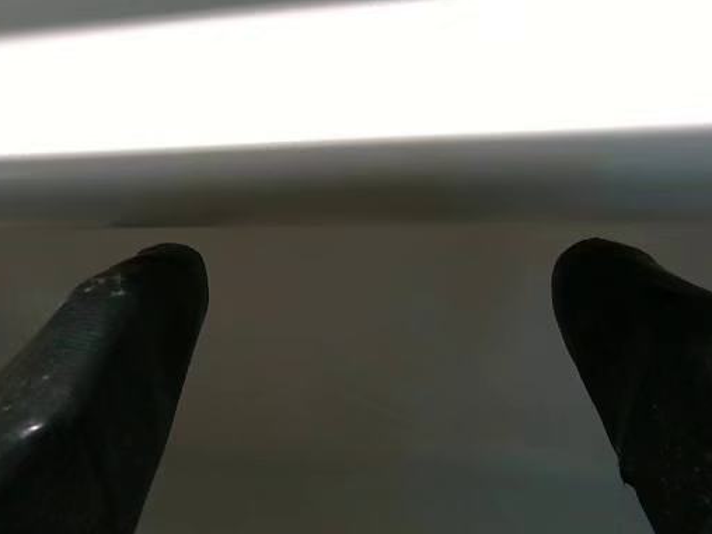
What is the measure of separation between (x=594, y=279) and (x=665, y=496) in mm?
28

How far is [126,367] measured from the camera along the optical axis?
0.220 ft

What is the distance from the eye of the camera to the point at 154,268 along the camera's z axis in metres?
0.08

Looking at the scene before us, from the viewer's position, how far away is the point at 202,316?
9.0 centimetres

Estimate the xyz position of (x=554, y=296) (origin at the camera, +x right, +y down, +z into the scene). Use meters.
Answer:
(0.029, 0.004, 0.085)

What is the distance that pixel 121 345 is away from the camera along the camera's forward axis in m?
0.07

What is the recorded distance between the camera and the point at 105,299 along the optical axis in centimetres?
6.7

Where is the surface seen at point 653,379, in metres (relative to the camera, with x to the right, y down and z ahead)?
(0.040, 0.015, 0.079)

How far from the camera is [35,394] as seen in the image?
0.185 ft

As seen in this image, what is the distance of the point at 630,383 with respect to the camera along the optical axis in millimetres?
74

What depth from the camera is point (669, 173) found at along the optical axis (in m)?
0.07

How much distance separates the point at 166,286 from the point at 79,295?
1.1 cm

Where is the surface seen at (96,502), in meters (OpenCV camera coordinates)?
(-0.029, 0.026, 0.063)

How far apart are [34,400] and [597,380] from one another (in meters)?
0.07

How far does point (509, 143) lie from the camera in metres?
0.07
